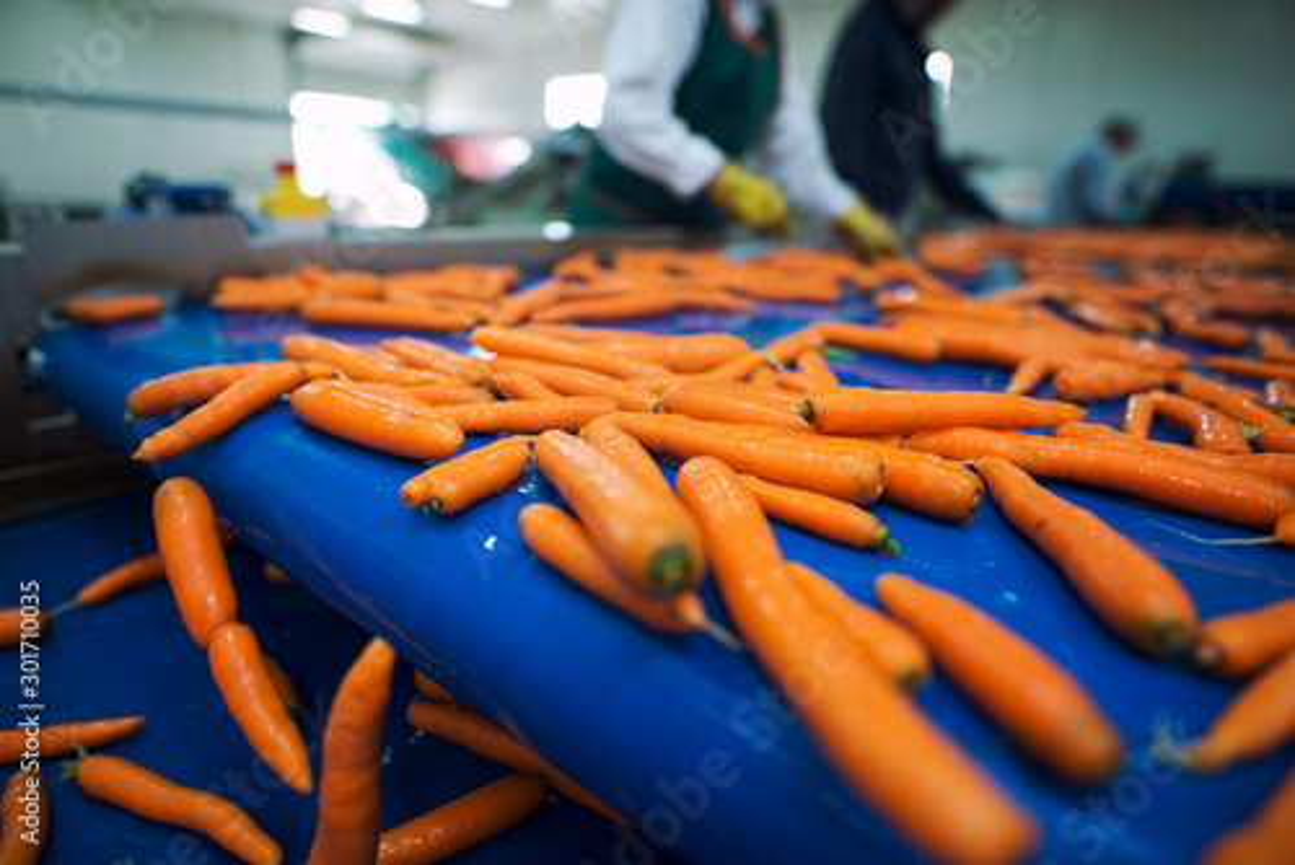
What distance separates the carrot at (x=928, y=410) from the camera?
A. 43 centimetres
B. 25 centimetres
A.
The point at (x=229, y=420) is how far from the camera?
A. 45 centimetres
B. 11 centimetres
C. 22 centimetres
A.
Which one is farther, camera-wise: the point at (x=27, y=672) or the point at (x=788, y=630)?
A. the point at (x=27, y=672)
B. the point at (x=788, y=630)
A.
